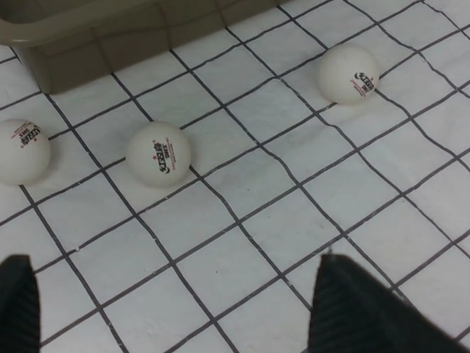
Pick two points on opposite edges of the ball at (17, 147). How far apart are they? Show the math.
True size ~ 3.9 cm
Edges: (17, 119), (17, 185)
Size in pixels = 185 - 119 = 66 px
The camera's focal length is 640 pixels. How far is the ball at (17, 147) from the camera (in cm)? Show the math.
Distance = focal length * true size / size in pixels = 640 * 3.9 / 66 = 37.8 cm
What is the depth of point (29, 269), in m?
0.108
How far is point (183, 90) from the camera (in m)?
0.447
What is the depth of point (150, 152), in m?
0.375
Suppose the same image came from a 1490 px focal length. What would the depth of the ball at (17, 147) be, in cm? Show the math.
Distance = focal length * true size / size in pixels = 1490 * 3.9 / 66 = 88.0 cm
